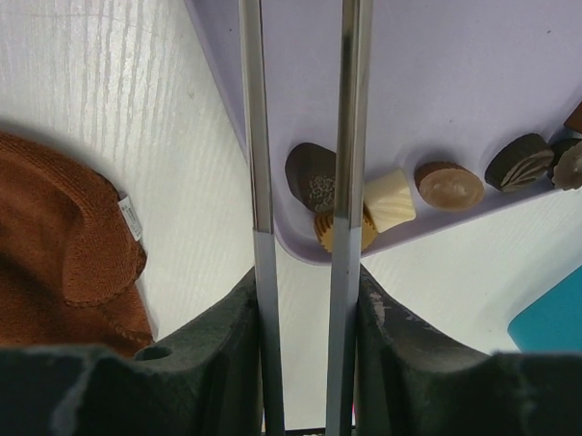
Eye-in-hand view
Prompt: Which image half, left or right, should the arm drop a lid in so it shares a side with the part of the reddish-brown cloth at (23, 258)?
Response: left

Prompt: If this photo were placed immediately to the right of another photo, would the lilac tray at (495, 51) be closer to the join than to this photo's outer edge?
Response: no

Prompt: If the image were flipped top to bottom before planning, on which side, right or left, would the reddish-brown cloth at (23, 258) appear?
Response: left

